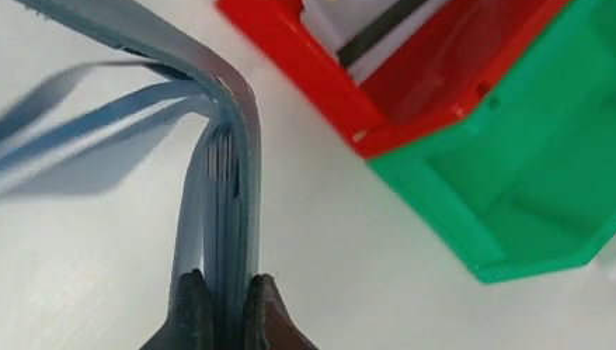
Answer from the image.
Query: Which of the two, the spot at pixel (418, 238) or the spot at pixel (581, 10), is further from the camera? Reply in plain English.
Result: The spot at pixel (418, 238) is the farther one.
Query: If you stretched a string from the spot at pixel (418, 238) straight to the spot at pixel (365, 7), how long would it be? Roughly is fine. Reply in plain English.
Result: The distance is about 15 cm.
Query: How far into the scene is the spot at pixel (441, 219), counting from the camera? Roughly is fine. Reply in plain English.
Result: I'd estimate 37 cm.
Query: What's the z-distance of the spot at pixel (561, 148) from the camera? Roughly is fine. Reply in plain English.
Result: Roughly 42 cm.
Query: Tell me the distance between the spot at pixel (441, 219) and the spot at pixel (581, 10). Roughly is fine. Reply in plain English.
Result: Around 13 cm, point to point.
